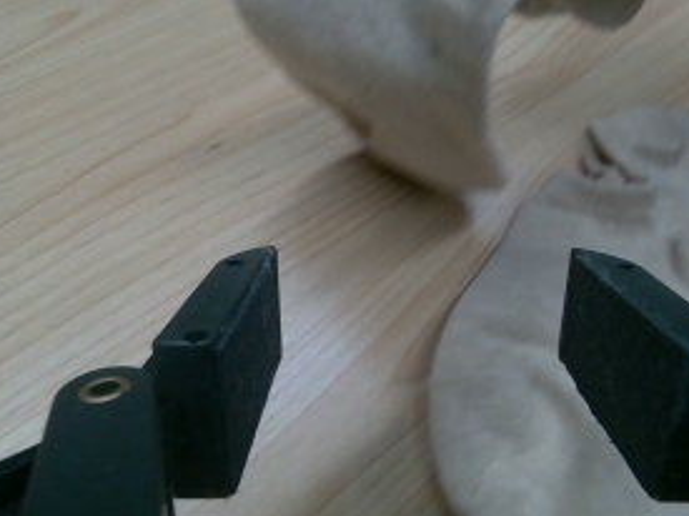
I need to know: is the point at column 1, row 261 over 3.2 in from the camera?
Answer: Yes
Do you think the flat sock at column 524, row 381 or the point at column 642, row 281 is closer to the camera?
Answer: The point at column 642, row 281 is in front.
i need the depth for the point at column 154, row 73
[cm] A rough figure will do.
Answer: Somewhere near 22 cm.
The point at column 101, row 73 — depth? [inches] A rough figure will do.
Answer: 9 in, roughly.
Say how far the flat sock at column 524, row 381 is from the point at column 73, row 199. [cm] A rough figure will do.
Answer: It comes to 15 cm.
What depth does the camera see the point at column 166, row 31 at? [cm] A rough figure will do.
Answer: It's about 24 cm away.
